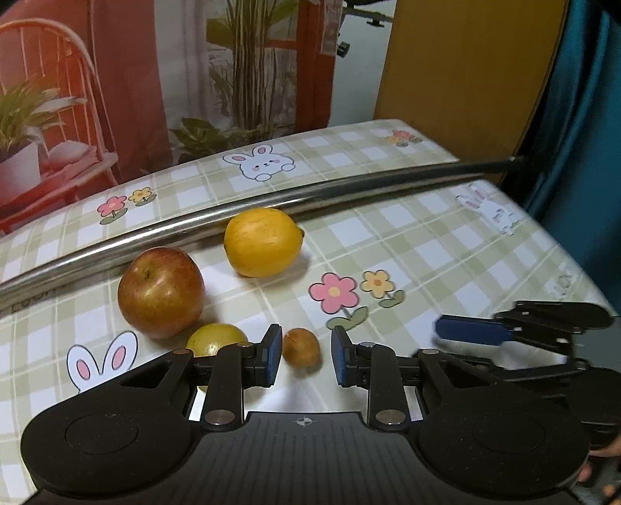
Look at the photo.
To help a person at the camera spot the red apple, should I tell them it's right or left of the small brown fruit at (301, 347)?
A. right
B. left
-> B
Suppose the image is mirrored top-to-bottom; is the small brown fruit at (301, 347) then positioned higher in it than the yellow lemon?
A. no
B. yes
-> B
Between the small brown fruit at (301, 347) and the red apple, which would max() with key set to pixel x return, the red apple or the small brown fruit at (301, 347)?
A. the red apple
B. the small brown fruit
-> B
